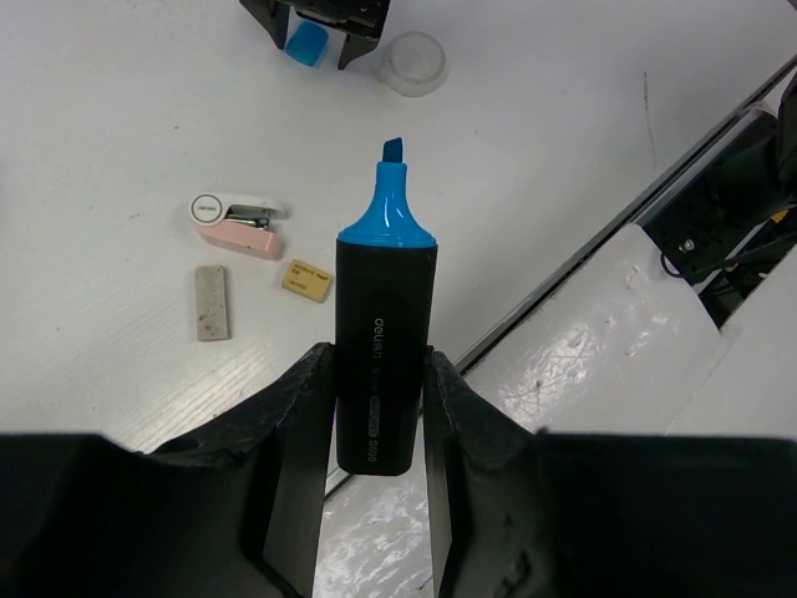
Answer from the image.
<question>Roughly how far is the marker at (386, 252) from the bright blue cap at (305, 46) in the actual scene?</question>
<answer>It comes to 34.3 cm.</answer>
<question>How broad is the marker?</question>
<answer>Just about 2.6 cm.</answer>
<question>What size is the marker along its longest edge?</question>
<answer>Around 9.7 cm, longest side.</answer>
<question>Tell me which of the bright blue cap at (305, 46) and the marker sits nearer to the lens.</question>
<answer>The marker sits closer.</answer>
